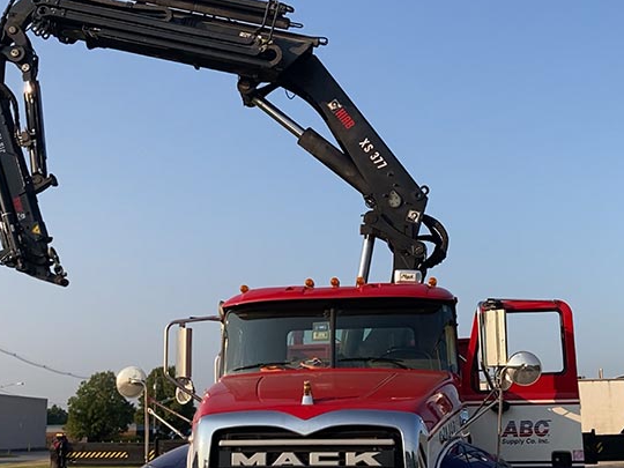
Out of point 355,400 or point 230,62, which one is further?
point 230,62

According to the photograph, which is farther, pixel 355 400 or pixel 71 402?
pixel 71 402

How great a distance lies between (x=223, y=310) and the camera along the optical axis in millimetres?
7698

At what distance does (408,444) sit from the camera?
5397 millimetres

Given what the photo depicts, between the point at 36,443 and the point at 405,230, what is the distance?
2743 inches

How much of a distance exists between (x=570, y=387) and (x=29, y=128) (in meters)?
8.02

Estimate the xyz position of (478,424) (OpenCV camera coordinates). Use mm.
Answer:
(1798, 2053, 8990)

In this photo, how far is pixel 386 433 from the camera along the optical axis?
5446mm

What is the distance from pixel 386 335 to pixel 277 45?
560cm

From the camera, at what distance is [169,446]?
9.02m

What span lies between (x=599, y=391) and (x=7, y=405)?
2201 inches

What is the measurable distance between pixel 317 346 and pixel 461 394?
1.51 m

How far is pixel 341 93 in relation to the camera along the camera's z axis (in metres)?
11.9

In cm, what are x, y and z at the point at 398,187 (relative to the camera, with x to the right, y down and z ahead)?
(116, -62, 1128)

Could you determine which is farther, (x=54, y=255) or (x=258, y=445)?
(x=54, y=255)

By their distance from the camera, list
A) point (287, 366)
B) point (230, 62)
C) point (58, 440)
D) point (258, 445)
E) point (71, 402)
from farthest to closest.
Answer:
point (71, 402), point (230, 62), point (58, 440), point (287, 366), point (258, 445)

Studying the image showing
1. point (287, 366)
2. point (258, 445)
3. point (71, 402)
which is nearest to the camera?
point (258, 445)

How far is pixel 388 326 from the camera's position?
726 centimetres

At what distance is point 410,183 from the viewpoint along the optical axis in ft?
37.2

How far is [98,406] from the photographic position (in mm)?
53232

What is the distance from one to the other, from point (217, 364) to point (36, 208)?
5.09 metres

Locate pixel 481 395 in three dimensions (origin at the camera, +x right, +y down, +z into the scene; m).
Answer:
(1.70, 1.62, 8.37)

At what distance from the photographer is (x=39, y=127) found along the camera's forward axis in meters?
12.0
